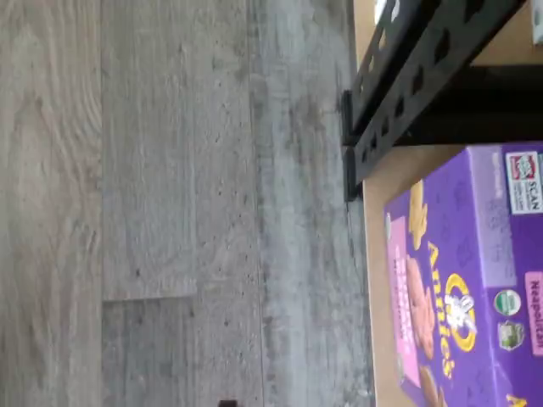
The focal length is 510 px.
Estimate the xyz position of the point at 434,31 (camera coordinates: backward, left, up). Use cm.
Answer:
(-22.8, -6.9, 8.0)

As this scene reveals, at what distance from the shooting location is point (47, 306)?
1.514 ft

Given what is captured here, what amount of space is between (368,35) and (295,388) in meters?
0.311

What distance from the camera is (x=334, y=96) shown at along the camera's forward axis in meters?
0.498

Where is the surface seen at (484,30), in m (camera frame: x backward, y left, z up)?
(-0.178, -0.071, 0.063)

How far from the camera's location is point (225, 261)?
47.1cm

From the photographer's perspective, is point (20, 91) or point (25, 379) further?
point (20, 91)

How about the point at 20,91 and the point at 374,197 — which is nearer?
the point at 374,197

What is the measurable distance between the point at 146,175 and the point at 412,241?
10.81 inches

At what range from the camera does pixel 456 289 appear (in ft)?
0.768

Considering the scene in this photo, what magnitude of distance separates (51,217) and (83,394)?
16.1 cm

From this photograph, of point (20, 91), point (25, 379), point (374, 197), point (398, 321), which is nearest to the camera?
point (398, 321)

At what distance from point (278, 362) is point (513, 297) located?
0.956 ft

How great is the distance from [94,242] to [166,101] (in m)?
0.149

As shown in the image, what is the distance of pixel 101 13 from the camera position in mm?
502

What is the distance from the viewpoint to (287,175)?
0.485 m

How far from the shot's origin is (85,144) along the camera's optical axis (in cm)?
48.4

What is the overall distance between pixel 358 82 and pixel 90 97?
0.254m

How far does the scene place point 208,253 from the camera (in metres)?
0.472

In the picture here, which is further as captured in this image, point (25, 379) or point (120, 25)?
point (120, 25)

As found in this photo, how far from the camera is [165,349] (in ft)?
1.501

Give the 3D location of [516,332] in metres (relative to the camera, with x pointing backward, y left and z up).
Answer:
(-0.200, -0.092, -0.046)

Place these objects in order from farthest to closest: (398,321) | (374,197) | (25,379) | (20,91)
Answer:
(20,91) → (25,379) → (374,197) → (398,321)
